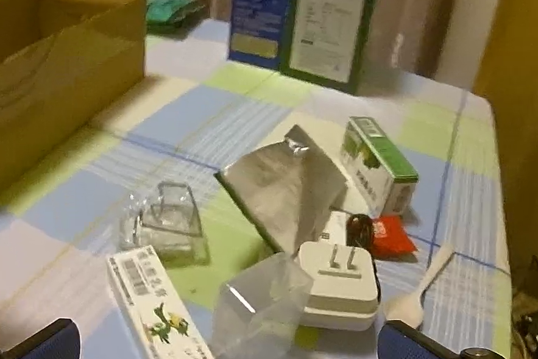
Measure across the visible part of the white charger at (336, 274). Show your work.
Actual size ~ 6.2 cm
Endpoints: (334, 243), (341, 329)
Size in pixels = sqrt((341 - 334)**2 + (329 - 243)**2) = 86 px
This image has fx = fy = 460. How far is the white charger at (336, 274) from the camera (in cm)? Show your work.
Depth = focal length * actual size / size in pixels = 460 * 6.2 / 86 = 33.2 cm
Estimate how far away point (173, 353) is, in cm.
29.3
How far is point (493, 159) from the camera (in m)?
0.571
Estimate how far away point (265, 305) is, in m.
0.259
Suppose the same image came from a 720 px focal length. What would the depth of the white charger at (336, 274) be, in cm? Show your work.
Depth = focal length * actual size / size in pixels = 720 * 6.2 / 86 = 51.9 cm
